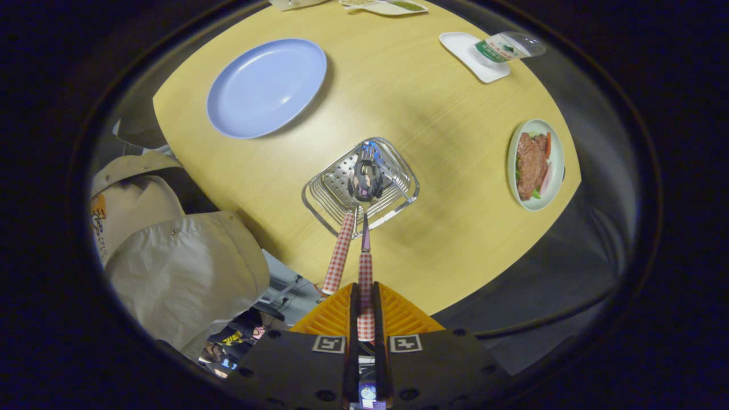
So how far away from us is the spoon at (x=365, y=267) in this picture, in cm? I'd say 14.8 cm.
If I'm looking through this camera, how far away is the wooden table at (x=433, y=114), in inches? Roughly 8.7 in.
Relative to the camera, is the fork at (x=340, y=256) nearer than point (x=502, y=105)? Yep
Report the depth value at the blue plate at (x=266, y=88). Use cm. Roughly 18.7 cm.
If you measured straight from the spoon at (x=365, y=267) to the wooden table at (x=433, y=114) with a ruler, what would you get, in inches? The distance is about 9.7 in.
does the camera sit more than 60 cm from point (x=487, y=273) Nope
